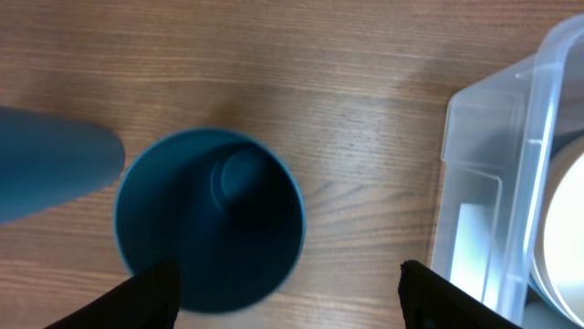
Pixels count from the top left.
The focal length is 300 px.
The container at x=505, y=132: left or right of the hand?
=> From what I can see, right.
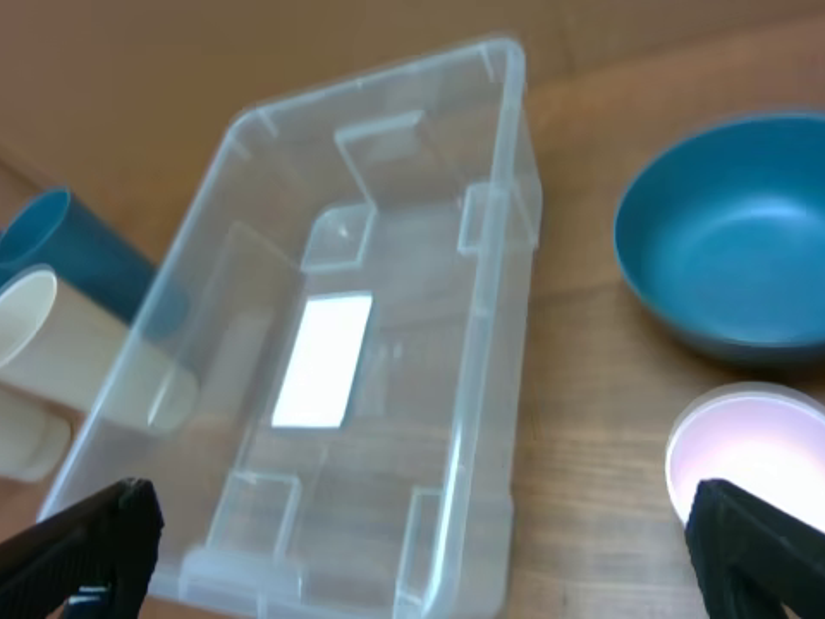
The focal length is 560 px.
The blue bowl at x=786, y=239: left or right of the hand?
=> From what I can see, right.
